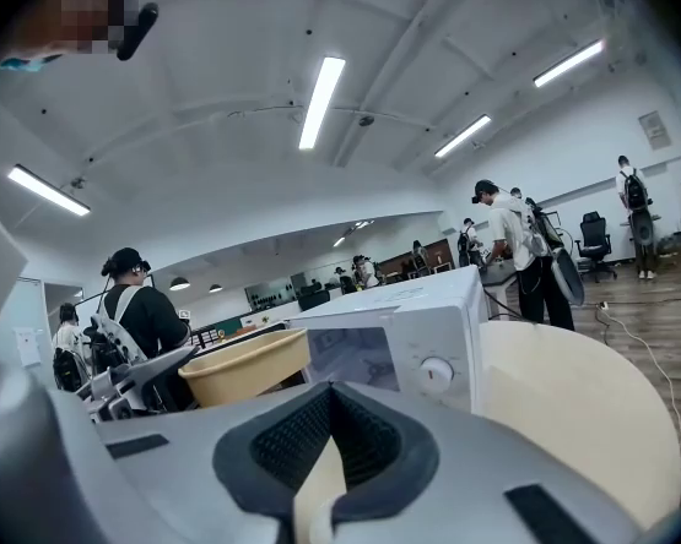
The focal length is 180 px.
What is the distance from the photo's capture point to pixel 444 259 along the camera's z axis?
171.58 inches

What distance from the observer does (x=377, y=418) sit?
0.06 metres

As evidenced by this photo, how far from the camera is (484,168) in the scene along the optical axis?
337.1cm

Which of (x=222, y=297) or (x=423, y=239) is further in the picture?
(x=423, y=239)

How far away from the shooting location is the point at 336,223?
3393 millimetres

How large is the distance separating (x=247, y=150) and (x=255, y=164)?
34.9cm

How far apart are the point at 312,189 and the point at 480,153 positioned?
3.88 metres

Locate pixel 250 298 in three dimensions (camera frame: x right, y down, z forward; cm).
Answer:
(-201.3, 57.3, 387.5)

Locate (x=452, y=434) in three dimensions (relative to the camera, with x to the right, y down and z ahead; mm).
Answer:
(41, 58, 46)

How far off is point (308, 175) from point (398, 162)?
2.15 metres

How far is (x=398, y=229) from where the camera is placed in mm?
5011

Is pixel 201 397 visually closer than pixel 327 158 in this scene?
Yes

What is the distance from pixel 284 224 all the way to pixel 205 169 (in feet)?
5.73

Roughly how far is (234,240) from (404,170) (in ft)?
13.25

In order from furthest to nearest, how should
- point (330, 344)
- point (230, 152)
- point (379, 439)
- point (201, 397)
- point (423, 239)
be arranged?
point (423, 239)
point (230, 152)
point (330, 344)
point (201, 397)
point (379, 439)

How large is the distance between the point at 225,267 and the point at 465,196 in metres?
5.97

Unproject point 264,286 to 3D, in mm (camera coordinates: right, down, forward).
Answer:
(-1729, 306, 4011)

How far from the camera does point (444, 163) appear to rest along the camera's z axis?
394.4 cm

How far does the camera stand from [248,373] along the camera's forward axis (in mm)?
179

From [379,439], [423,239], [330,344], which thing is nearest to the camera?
[379,439]

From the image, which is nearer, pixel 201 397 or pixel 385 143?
pixel 201 397

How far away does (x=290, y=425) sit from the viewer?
6.4 cm

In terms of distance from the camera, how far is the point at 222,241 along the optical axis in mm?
2652
